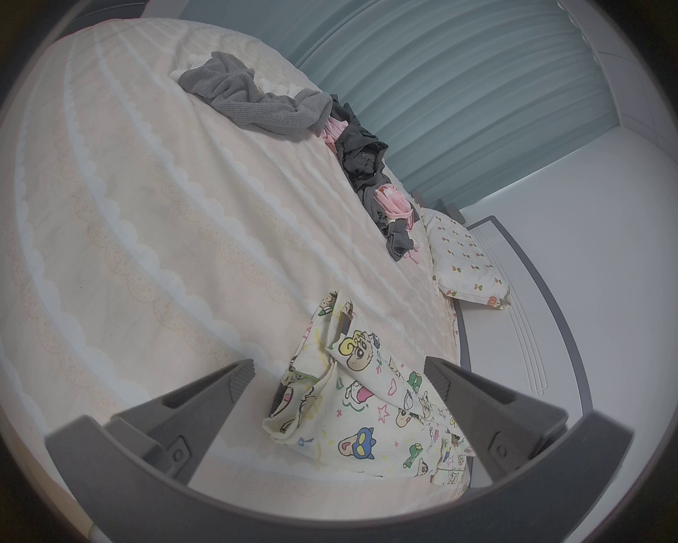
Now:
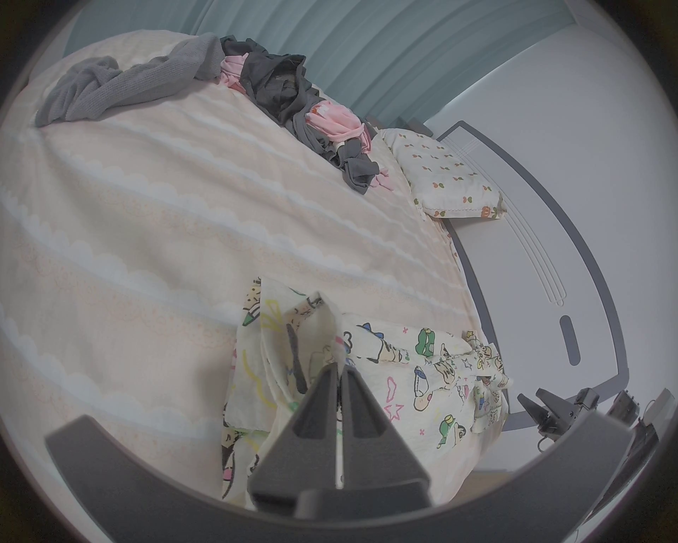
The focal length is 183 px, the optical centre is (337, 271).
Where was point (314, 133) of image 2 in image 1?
[376, 206]
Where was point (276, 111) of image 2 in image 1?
[354, 179]
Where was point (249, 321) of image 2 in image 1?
[322, 314]
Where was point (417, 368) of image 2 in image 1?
[405, 391]
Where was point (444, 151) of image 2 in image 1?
[470, 239]
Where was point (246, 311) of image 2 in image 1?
[321, 308]
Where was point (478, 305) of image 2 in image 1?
hidden
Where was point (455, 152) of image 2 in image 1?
[480, 243]
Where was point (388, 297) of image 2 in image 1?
[396, 339]
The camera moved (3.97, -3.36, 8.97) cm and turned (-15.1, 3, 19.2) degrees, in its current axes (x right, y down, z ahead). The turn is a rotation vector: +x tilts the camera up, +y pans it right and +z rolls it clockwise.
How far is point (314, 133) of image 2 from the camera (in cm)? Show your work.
Same point in image 1: (376, 206)
Lens distortion: too large to triangulate
Depth by eye ≈ 27.0 cm
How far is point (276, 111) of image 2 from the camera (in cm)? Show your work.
Same point in image 1: (354, 179)
Lens distortion: too large to triangulate
Depth by eye ≈ 25.2 cm
